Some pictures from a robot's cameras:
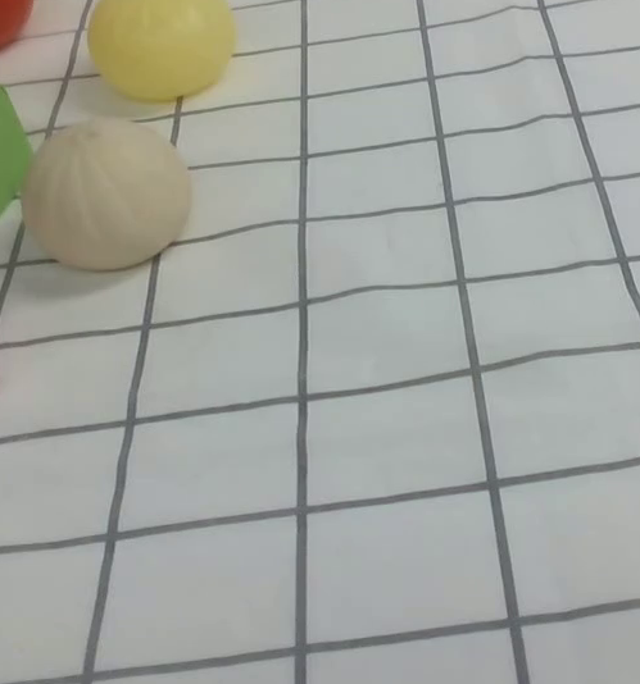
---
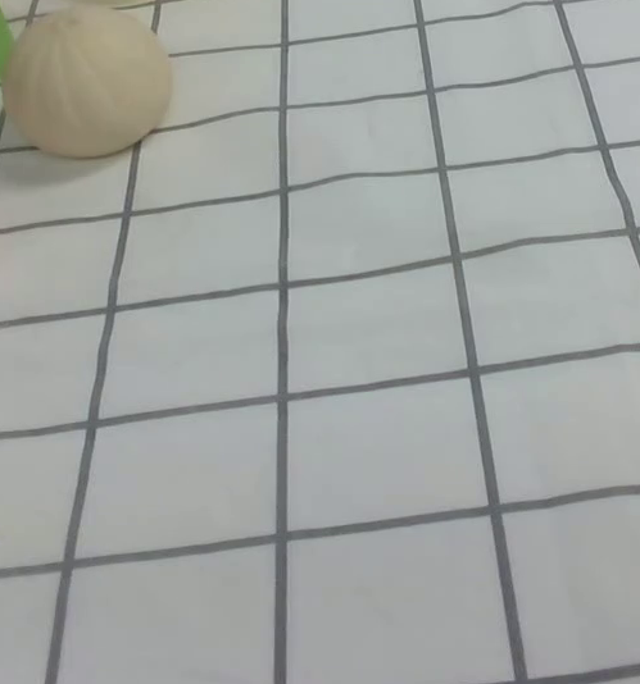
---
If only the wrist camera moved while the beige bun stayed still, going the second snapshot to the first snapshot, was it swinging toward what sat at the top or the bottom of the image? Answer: the top
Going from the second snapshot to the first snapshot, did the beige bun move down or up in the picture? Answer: down
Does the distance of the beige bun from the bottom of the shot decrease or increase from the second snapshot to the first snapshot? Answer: decrease
